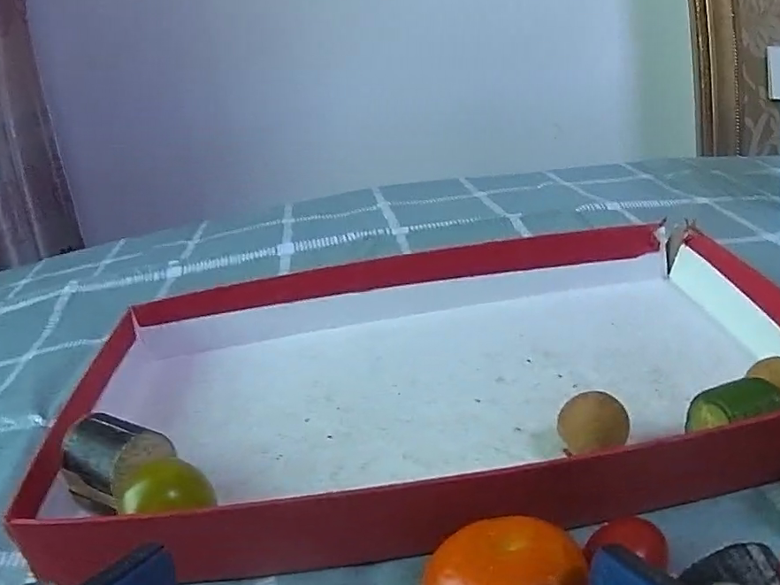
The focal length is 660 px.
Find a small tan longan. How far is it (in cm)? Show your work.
Pixel: (591, 422)
Edges: (557, 428), (627, 413)
Apparent size = sqrt((627 - 557)^2 + (428 - 413)^2) = 72 px
Physical size ≈ 2.5 cm
Depth = focal length * physical size / apparent size = 660 * 2.5 / 72 = 22.9 cm
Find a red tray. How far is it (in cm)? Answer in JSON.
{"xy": [424, 326], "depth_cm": 33.8}
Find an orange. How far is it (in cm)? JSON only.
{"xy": [508, 581], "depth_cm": 15.3}
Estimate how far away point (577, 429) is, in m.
0.221
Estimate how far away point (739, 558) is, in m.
0.140
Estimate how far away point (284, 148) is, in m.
1.125
